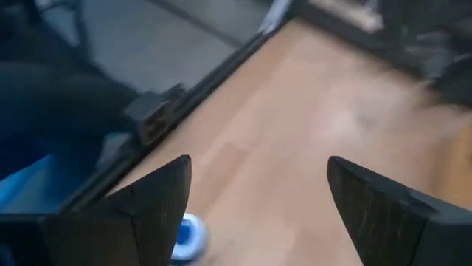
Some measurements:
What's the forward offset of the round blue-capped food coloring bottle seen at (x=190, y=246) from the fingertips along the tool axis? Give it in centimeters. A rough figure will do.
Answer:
2
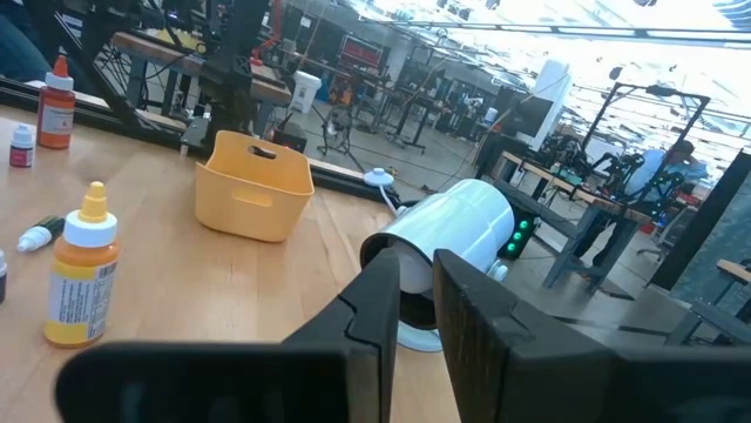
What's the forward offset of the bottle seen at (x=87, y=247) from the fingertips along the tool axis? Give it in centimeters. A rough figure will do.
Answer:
11
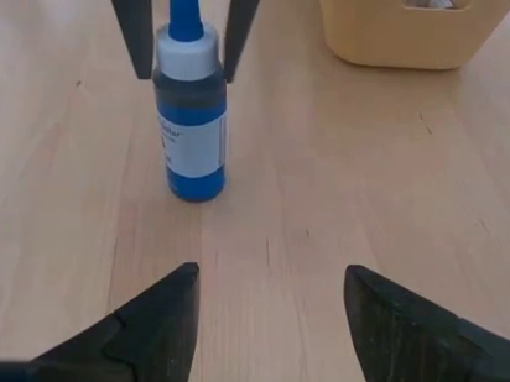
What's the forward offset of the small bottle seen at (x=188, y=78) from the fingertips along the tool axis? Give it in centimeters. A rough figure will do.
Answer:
9
